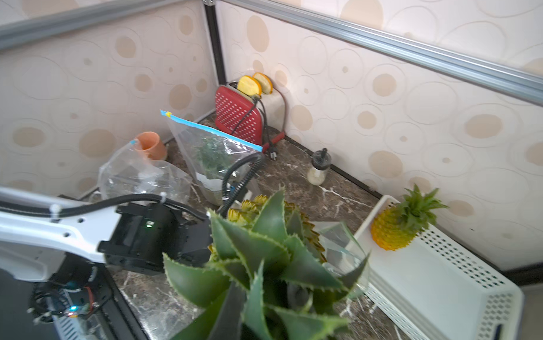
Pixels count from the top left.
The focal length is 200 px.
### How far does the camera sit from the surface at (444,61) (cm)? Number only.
40.8

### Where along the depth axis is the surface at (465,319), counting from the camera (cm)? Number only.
50.9

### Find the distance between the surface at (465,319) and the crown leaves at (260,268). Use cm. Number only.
72.7

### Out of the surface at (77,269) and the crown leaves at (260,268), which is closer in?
crown leaves at (260,268)

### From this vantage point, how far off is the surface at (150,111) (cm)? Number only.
76.9

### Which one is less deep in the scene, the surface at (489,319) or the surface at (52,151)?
surface at (489,319)

